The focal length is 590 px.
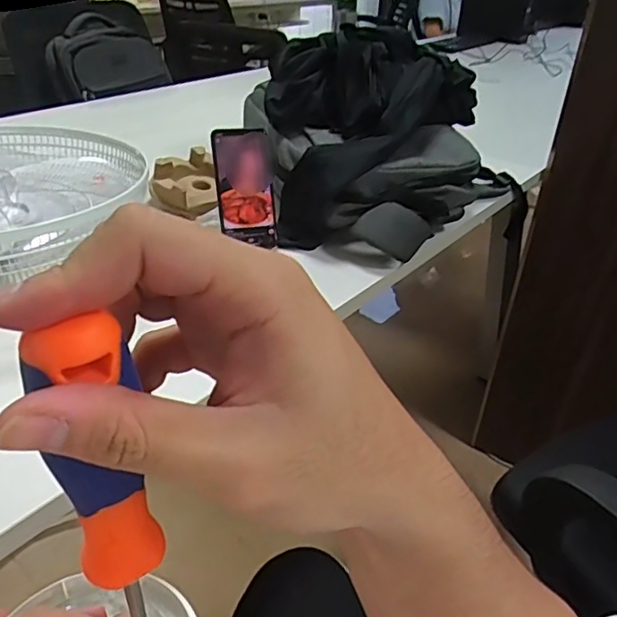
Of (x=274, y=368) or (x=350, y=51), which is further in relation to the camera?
(x=350, y=51)

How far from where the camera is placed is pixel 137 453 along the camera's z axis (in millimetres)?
153

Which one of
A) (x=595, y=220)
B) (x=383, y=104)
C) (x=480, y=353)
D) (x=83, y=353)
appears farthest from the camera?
(x=480, y=353)

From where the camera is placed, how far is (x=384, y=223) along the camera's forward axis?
2.593ft

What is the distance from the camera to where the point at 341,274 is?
795 millimetres

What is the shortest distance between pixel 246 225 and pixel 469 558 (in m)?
0.636

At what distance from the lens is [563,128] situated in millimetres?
1116

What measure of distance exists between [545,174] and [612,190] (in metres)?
0.135

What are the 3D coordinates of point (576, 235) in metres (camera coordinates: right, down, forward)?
(0.546, -0.149, 1.195)

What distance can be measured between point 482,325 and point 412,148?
928 millimetres

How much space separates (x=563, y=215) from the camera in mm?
1186

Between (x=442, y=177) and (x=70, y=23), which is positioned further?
(x=70, y=23)

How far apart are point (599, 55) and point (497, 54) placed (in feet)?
4.017

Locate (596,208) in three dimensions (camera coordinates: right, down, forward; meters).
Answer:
(0.553, -0.191, 1.123)

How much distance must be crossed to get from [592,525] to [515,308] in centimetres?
85.7

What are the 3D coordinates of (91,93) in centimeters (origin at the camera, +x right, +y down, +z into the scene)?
(-53.4, -53.0, 144.4)

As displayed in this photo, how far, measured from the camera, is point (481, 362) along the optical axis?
5.608ft

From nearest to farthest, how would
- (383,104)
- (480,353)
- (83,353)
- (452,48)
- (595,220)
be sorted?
(83,353) → (383,104) → (595,220) → (480,353) → (452,48)

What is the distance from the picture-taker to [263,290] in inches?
6.53

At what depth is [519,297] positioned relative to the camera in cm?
138.1

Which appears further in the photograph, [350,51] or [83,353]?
[350,51]

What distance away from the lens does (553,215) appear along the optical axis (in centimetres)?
120.6

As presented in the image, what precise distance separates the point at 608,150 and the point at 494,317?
643mm
